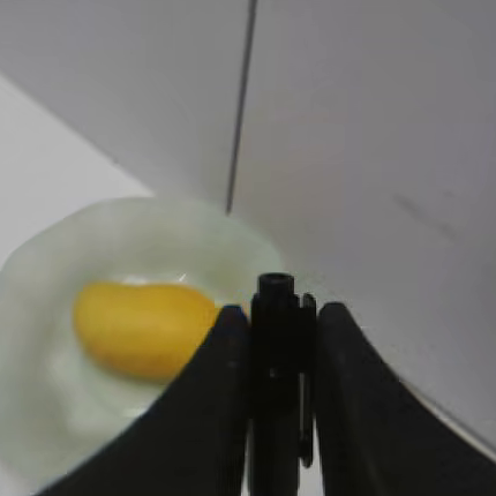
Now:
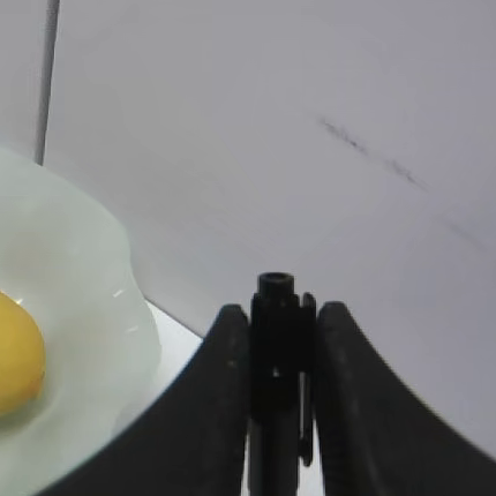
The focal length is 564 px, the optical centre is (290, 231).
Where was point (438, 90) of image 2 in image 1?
[462, 185]
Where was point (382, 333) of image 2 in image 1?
[454, 331]
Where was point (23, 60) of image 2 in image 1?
[217, 155]
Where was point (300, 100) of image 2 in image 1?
[381, 186]
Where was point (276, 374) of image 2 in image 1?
moved
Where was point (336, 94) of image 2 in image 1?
[402, 183]
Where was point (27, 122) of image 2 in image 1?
[219, 189]
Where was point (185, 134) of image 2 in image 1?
[314, 201]
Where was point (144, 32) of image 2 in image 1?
[287, 144]
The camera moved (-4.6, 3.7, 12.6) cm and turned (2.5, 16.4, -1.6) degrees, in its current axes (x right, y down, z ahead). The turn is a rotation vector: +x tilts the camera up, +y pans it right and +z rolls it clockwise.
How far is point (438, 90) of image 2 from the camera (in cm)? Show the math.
Match in image 1: (462, 185)
Lens distortion: small
Without the rotation = (462, 185) rotated by (-2.5, -16.4, 1.6) degrees = (296, 214)
Shift in x = 296 − 438 = -142 px
Pixels from centre = 296 − 290 = 6 px
Depth = (focal length × move right − pixels from centre × move ahead) / shift = (564 × (-4.6) − 6 × 12.6) / (-142) = (-2594.4 − 75.6) / (-142) = -2670 / (-142) = 18.8 cm
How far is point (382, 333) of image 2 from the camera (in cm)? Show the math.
Match in image 1: (454, 331)
Lens distortion: small
Without the rotation = (454, 331) rotated by (-2.5, -16.4, 1.6) degrees = (286, 354)
Shift in x = 286 − 382 = -96 px
Pixels from centre = 286 − 290 = -4 px
Depth = (focal length × move right − pixels from centre × move ahead) / shift = (564 × (-4.6) − (-4) × 12.6) / (-96) = (-2594.4 − (-50.4)) / (-96) = -2544 / (-96) = 26.5 cm
